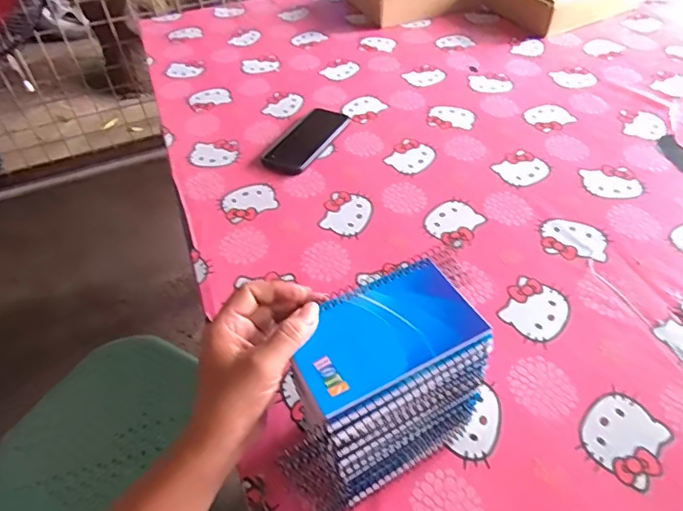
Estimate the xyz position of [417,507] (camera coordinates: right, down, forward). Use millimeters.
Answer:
(66, 218, 450)

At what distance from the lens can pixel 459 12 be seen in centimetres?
114.9

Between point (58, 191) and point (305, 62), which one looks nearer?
point (305, 62)

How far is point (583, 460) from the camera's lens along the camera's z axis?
0.47 m

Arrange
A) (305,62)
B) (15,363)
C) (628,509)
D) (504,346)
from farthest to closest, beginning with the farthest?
1. (15,363)
2. (305,62)
3. (504,346)
4. (628,509)

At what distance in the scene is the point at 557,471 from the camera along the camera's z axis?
0.46m

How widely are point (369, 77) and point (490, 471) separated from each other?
748 millimetres

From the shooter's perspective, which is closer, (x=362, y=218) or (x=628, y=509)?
(x=628, y=509)

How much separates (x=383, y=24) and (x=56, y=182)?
40.06 inches

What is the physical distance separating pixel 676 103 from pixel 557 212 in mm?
383

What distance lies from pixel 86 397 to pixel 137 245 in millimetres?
941

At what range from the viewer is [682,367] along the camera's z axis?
52.0 centimetres

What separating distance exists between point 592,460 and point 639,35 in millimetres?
939

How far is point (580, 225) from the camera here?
66.6 cm

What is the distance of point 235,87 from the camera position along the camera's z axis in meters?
0.97

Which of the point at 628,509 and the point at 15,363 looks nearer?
the point at 628,509

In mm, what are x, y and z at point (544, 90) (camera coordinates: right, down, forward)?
(367, -300, 898)

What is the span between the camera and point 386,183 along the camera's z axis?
75.0 cm

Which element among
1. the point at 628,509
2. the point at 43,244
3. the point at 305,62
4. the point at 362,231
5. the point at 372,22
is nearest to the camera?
the point at 628,509

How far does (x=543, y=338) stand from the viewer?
1.825ft

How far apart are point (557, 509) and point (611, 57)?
86.8cm

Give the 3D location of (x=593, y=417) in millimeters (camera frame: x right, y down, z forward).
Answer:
(245, 157, 493)

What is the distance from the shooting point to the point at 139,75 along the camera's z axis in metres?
1.37
